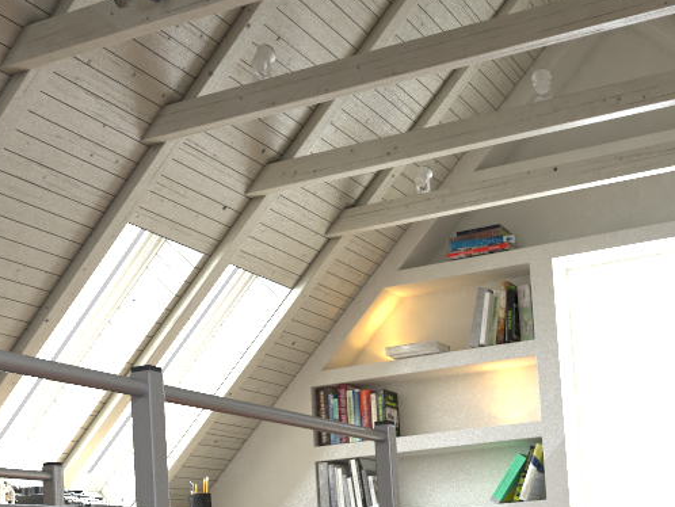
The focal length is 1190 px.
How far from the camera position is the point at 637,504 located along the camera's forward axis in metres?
4.86

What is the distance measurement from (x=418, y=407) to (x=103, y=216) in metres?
1.95

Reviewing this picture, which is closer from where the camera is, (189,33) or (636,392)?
(189,33)

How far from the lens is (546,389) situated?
4.77 m

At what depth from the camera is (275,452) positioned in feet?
17.3

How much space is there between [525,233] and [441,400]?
795mm

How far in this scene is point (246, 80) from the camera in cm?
391

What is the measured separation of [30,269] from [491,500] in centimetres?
226

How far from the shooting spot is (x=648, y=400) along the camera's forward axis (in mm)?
4940

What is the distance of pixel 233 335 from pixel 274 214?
0.69m

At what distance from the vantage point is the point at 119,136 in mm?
3655

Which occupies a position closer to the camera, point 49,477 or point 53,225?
point 49,477

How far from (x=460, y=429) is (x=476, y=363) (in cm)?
35

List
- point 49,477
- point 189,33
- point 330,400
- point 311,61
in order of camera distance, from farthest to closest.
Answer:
1. point 330,400
2. point 311,61
3. point 189,33
4. point 49,477

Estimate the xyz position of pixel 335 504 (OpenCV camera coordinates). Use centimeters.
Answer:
(-1, 108, 509)

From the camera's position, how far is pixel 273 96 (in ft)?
11.6

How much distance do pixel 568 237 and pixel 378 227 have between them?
901 mm

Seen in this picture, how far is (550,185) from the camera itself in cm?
439

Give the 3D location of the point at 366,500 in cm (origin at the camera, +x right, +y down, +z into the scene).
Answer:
(12, 105, 504)

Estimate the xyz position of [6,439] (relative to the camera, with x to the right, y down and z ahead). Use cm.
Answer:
(-124, 69, 445)

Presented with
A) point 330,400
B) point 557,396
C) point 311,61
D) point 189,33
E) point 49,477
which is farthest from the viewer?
point 330,400

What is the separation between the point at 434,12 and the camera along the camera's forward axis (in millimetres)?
4411
